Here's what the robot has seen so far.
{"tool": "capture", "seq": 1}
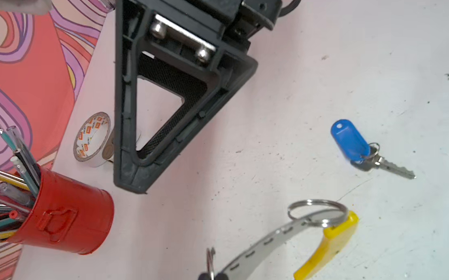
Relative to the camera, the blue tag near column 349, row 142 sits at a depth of 28 centimetres.
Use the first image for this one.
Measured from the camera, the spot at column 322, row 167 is 29 centimetres away.
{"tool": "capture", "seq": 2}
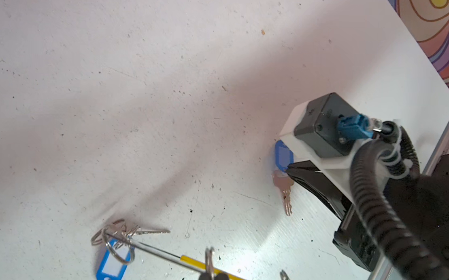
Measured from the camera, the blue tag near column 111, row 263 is 24 centimetres away.
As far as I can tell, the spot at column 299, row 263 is 32 centimetres from the camera.
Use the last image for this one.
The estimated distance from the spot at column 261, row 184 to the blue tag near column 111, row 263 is 18 centimetres.
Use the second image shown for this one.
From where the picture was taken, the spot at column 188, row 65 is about 32 centimetres away.
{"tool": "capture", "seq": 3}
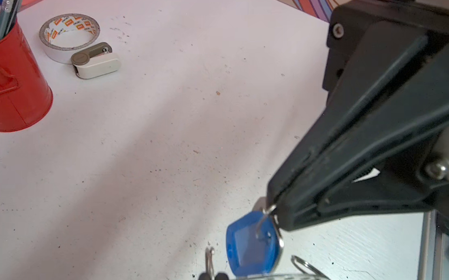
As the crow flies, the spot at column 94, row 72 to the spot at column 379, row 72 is 40 centimetres.
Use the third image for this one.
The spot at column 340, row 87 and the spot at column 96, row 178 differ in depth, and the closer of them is the spot at column 340, row 87.
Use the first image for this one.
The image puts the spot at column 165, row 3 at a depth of 11 centimetres.
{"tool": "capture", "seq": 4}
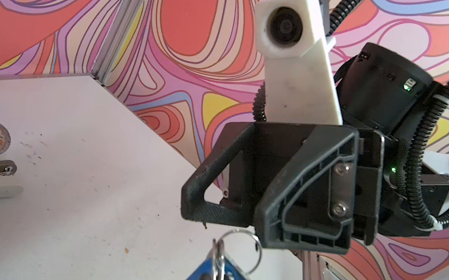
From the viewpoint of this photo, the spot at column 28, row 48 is 55 centimetres away.
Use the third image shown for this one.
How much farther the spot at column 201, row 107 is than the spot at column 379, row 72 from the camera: 31 centimetres.
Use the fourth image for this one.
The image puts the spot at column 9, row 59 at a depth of 52 centimetres.
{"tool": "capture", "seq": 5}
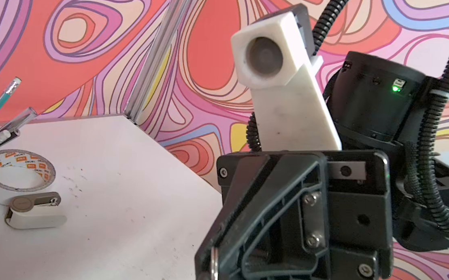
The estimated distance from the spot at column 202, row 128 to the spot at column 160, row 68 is 21 centimetres.
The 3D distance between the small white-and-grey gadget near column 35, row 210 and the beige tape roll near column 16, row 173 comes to 10 centimetres.
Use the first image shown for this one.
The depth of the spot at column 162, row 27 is 11 centimetres.
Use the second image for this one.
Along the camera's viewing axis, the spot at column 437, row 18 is 57 centimetres out.
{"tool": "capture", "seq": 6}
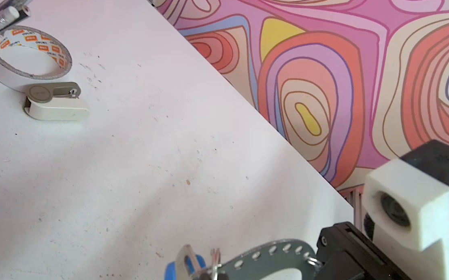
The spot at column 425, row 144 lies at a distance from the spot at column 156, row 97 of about 39 centimetres.
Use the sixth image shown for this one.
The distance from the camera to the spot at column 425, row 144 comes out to 15 centimetres.
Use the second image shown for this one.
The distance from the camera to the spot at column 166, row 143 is 29 centimetres.
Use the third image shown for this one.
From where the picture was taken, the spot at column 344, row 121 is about 9 centimetres away.
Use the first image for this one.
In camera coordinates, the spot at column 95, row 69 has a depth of 61 centimetres.
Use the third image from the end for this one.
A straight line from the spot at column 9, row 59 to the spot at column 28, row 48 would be 4 centimetres long.
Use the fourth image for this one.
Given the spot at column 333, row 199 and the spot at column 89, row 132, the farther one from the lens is the spot at column 89, row 132.
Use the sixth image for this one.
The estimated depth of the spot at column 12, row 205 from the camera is 24 centimetres.
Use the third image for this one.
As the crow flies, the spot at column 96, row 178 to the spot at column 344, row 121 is 31 centimetres.
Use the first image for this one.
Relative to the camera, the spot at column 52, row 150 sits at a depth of 57 centimetres.
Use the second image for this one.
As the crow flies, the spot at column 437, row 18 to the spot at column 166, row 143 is 62 centimetres.
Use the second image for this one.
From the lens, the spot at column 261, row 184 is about 33 centimetres away.
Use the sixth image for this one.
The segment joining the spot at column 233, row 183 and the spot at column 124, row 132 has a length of 19 centimetres.
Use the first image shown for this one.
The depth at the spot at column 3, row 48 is 51 centimetres.
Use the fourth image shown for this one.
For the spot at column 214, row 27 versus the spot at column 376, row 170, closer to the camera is the spot at column 376, row 170.
